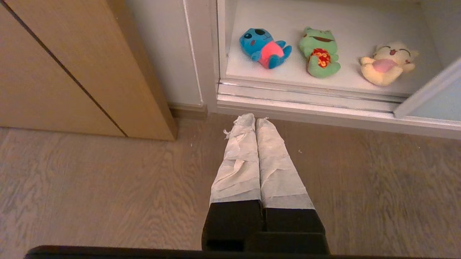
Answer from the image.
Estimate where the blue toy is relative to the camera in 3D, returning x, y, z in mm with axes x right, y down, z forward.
(122, -272, 779)
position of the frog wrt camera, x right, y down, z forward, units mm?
(299, -309, 793)
